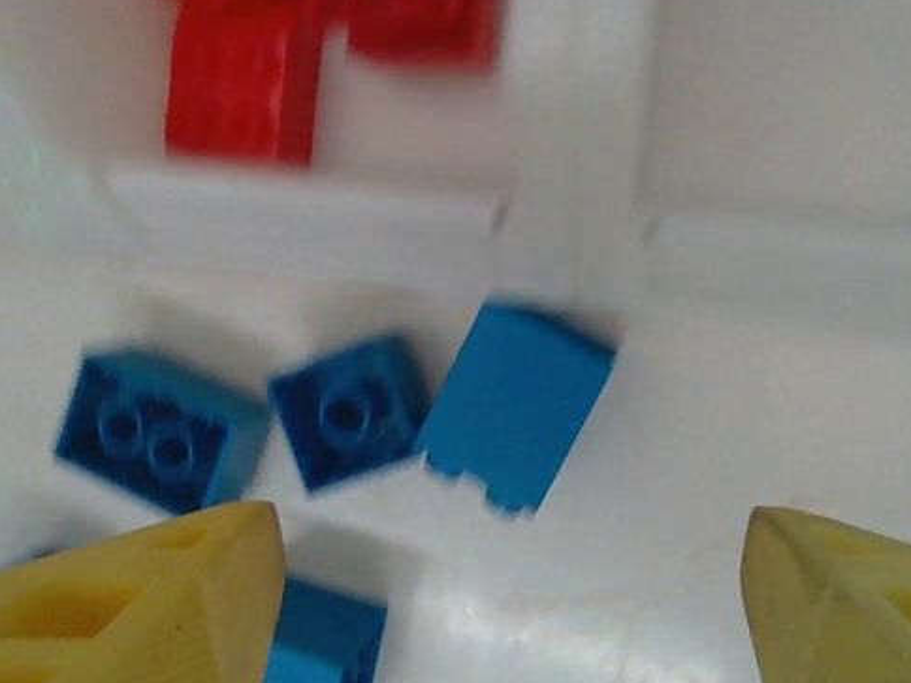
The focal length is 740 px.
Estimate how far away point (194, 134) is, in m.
0.184
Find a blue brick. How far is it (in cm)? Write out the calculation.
Position in the image: (351, 409)
Opposite edges: (288, 436), (423, 385)
Size in the image = sqrt((423 - 288)^2 + (436 - 385)^2) = 144 px
Physical size ≈ 3.6 cm
Depth = focal length * physical size / size in the image = 740 * 3.6 / 144 = 18.5 cm
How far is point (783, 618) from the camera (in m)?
0.082
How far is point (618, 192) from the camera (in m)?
0.129
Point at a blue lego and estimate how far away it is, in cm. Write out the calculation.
Position in the image: (155, 426)
Opposite edges: (74, 390), (253, 473)
Size in the image = sqrt((253 - 74)^2 + (473 - 390)^2) = 197 px
Physical size ≈ 5.2 cm
Depth = focal length * physical size / size in the image = 740 * 5.2 / 197 = 19.5 cm
